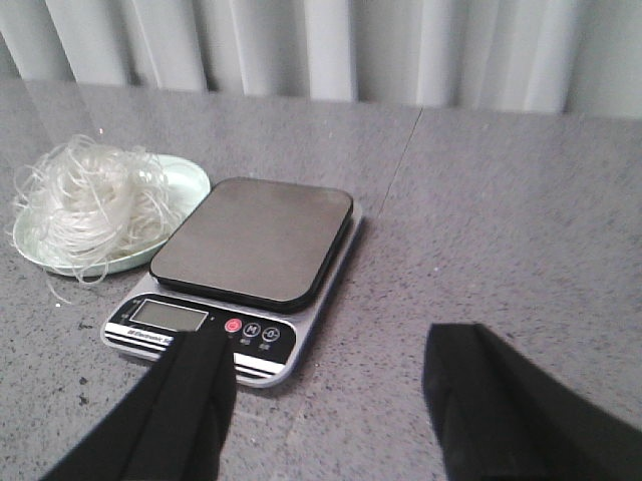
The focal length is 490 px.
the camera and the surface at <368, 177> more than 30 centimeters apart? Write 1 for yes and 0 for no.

1

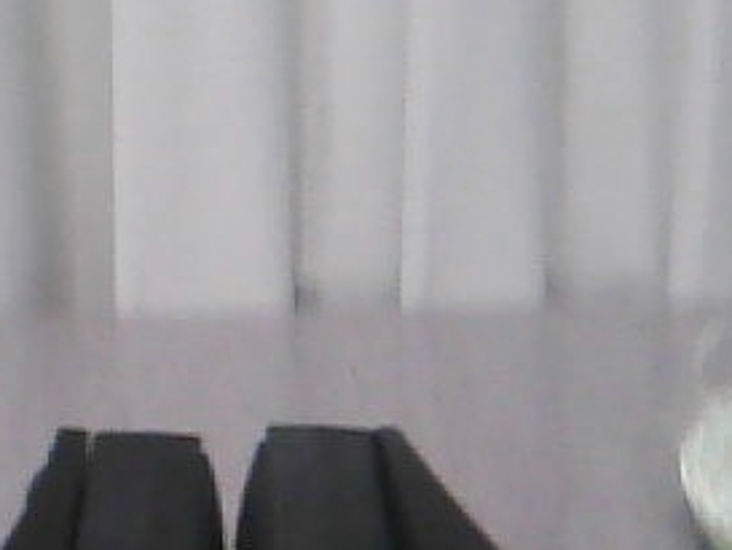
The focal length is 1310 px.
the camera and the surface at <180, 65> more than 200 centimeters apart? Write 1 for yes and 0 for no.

0

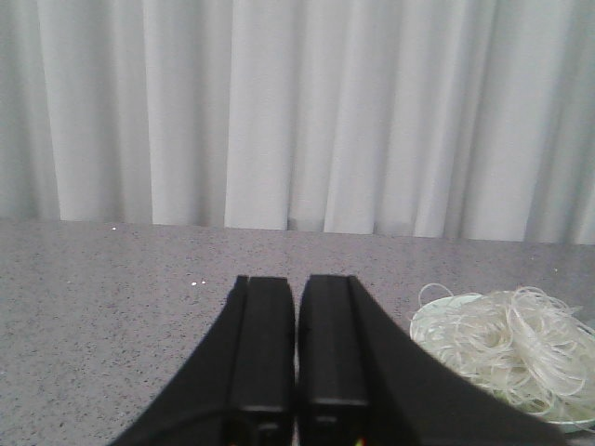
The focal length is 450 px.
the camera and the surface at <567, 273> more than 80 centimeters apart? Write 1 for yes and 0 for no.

0

